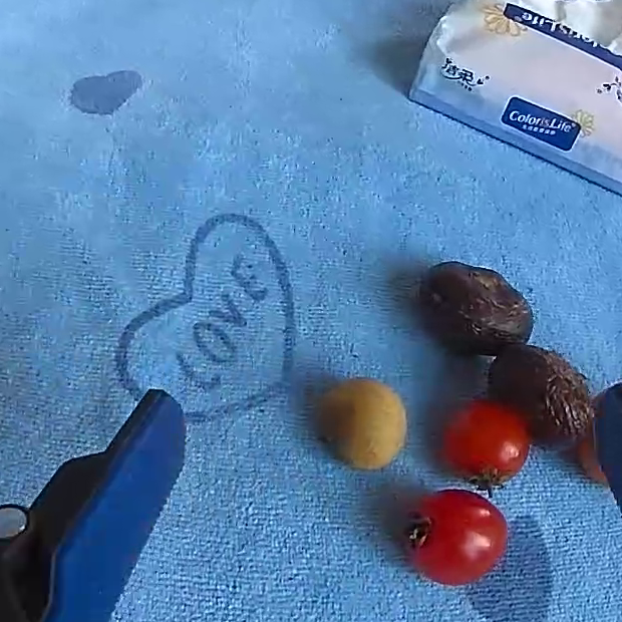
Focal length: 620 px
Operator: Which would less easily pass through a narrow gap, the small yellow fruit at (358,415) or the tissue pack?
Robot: the tissue pack
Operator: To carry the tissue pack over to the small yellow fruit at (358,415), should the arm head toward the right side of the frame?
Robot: no
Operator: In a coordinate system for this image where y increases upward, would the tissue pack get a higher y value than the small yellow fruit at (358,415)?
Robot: yes
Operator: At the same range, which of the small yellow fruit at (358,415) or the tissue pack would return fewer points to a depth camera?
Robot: the small yellow fruit
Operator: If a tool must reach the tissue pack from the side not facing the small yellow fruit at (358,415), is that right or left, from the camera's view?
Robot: right
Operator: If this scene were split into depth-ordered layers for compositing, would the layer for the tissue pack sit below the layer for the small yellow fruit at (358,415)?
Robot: yes
